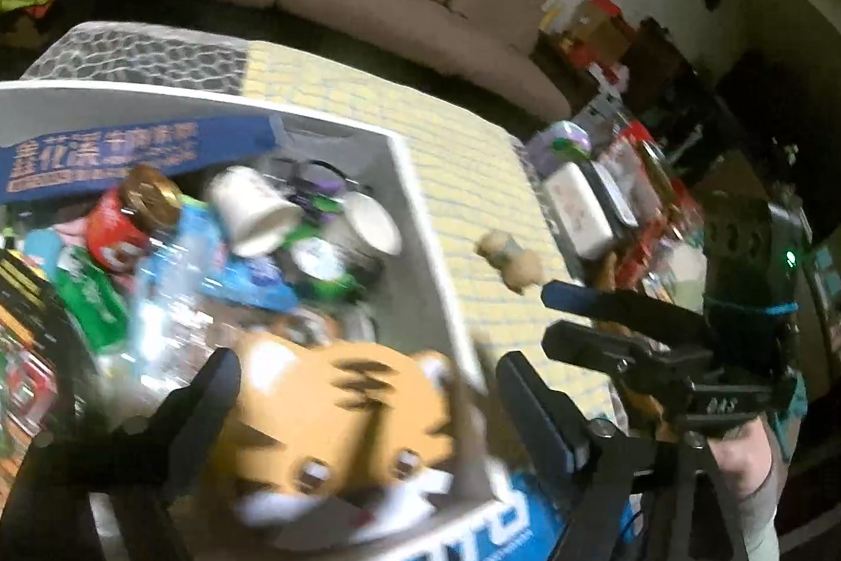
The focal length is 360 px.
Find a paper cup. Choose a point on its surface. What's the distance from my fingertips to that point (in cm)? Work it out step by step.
Where the fingertips would meet: pixel (369, 344), depth ~ 13.1 cm
Paper cup: pixel (258, 218), depth ~ 21.3 cm
Ahead = object depth - fingertip depth = 21.3 - 13.1 = 8.2 cm
Right of the fingertips ~ -6.8 cm
Down from the fingertips ~ -5.4 cm
Total distance = sqrt(ahead**2 + right**2 + down**2) = sqrt(8.2**2 + (-6.8)**2 + (-5.4)**2) = 11.9 cm
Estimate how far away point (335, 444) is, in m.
0.157
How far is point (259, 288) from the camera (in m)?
0.240
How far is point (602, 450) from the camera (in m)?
0.065
